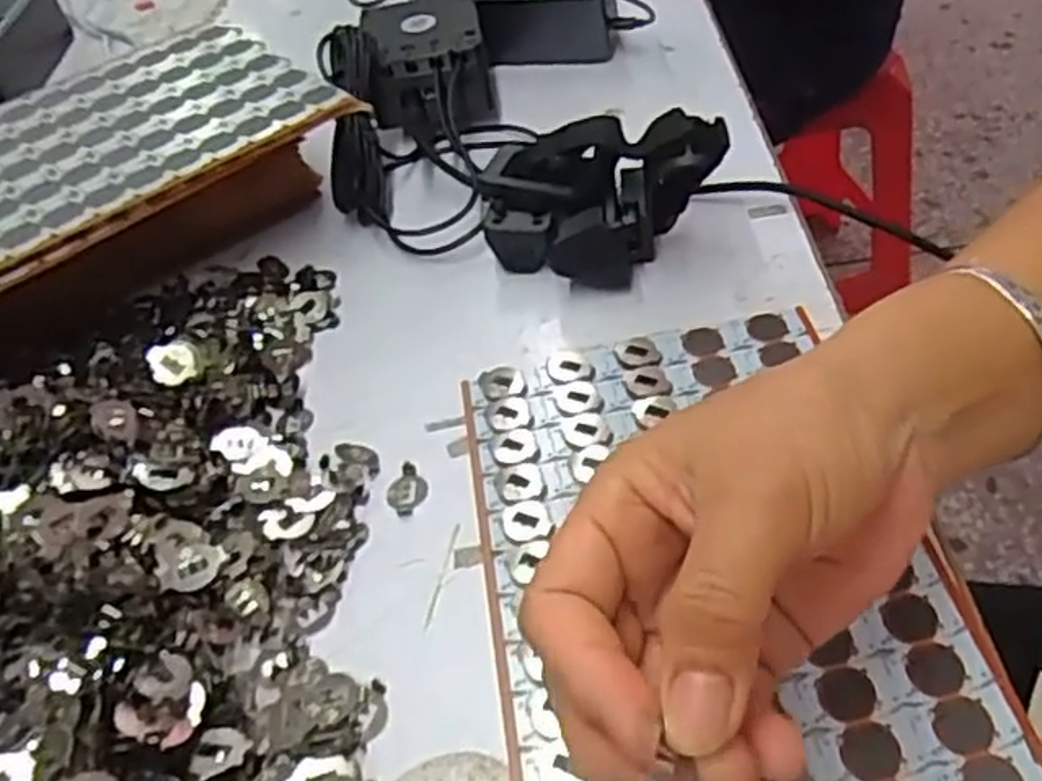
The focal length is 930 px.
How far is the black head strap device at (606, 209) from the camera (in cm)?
45.0
